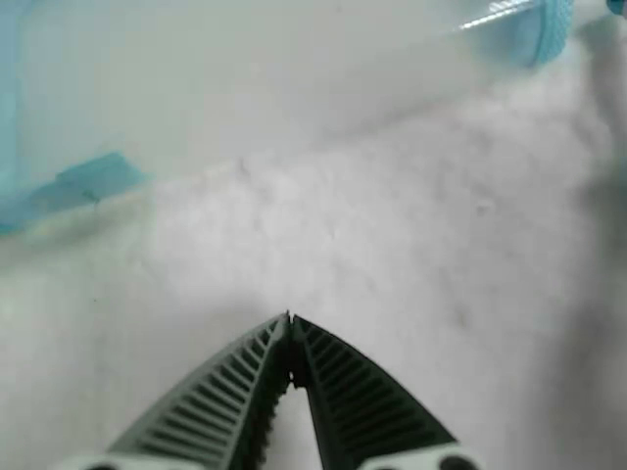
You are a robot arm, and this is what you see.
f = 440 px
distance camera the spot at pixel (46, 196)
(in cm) 16.6
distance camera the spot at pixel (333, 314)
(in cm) 14.8
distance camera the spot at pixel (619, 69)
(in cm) 14.6
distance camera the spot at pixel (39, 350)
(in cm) 16.2
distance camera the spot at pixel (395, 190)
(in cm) 15.3
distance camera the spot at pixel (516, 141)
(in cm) 14.9
